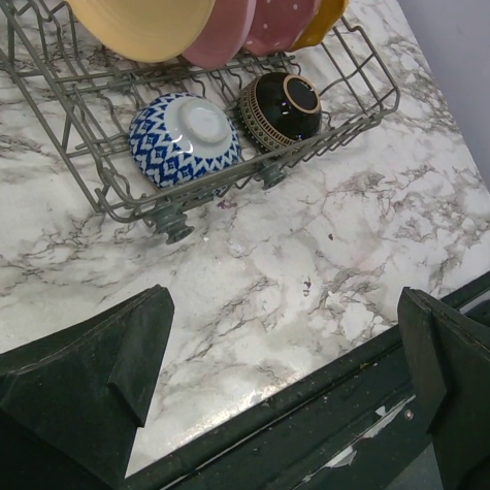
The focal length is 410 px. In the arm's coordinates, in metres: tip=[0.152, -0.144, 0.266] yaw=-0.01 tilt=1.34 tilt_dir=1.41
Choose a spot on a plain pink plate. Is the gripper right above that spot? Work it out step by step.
Plain pink plate: at (222, 38)
Where the gripper would land: (131, 373)
Offset right in the picture ≈ 0.017 m
Offset up in the picture ≈ 0.332 m
Picture right, in the arm's axes = (cos(yaw), sin(yaw)) = (cos(-0.01), sin(-0.01)) = (1.000, -0.010)
Picture up, in the arm's axes = (-sin(yaw), cos(yaw)) = (0.010, 1.000)
Move = offset right · picture right + offset up · picture up = 0.017 · (1.000, -0.010) + 0.332 · (0.010, 1.000) = (0.020, 0.332) m
Target = tip + move = (0.152, -0.144) + (0.020, 0.332) = (0.172, 0.188) m
Length of the move = √(0.020² + 0.332²) = 0.333 m
Lined up (within 0.02 m)? 0.333 ≥ 0.02, so no
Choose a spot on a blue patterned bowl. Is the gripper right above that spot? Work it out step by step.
Blue patterned bowl: at (183, 139)
Where the gripper would land: (131, 373)
Offset right in the picture ≈ -0.001 m
Offset up in the picture ≈ 0.206 m
Picture right, in the arm's axes = (cos(yaw), sin(yaw)) = (cos(-0.01), sin(-0.01)) = (1.000, -0.010)
Picture up, in the arm's axes = (-sin(yaw), cos(yaw)) = (0.010, 1.000)
Move = offset right · picture right + offset up · picture up = -0.001 · (1.000, -0.010) + 0.206 · (0.010, 1.000) = (0.001, 0.206) m
Target = tip + move = (0.152, -0.144) + (0.001, 0.206) = (0.153, 0.062) m
Length of the move = √(0.001² + 0.206²) = 0.206 m
Lined up (within 0.02 m)? 0.206 ≥ 0.02, so no
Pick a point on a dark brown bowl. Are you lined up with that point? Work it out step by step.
Dark brown bowl: at (280, 102)
Where the gripper would land: (131, 373)
Offset right in the picture ≈ 0.099 m
Offset up in the picture ≈ 0.301 m
Picture right, in the arm's axes = (cos(yaw), sin(yaw)) = (cos(-0.01), sin(-0.01)) = (1.000, -0.010)
Picture up, in the arm's axes = (-sin(yaw), cos(yaw)) = (0.010, 1.000)
Move = offset right · picture right + offset up · picture up = 0.099 · (1.000, -0.010) + 0.301 · (0.010, 1.000) = (0.102, 0.300) m
Target = tip + move = (0.152, -0.144) + (0.102, 0.300) = (0.254, 0.156) m
Length of the move = √(0.102² + 0.300²) = 0.317 m
Lined up (within 0.02 m)? 0.317 ≥ 0.02, so no
